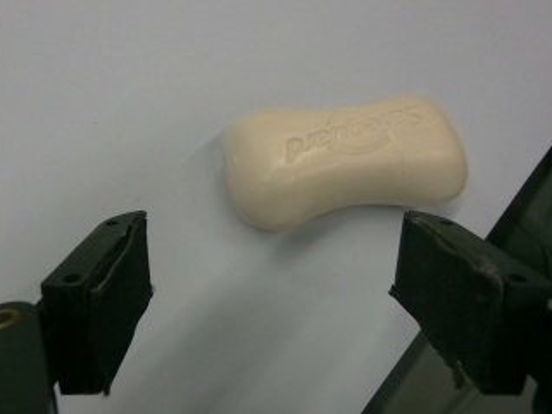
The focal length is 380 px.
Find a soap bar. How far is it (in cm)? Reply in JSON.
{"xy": [344, 159], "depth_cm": 14.0}
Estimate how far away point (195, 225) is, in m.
0.153
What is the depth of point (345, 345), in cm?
13.4
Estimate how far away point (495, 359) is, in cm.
6.7
